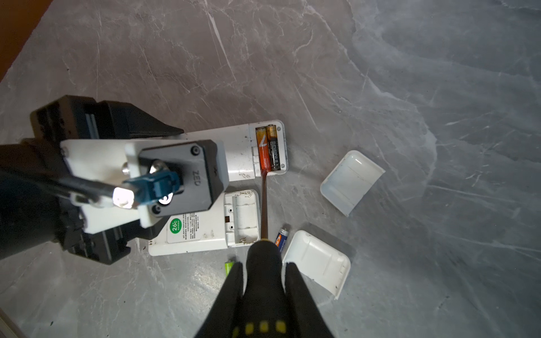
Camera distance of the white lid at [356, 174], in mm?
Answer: That's 194mm.
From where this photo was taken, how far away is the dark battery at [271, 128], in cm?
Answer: 19.9cm, roughly.
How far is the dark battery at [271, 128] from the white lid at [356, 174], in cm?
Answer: Close to 9.7cm.
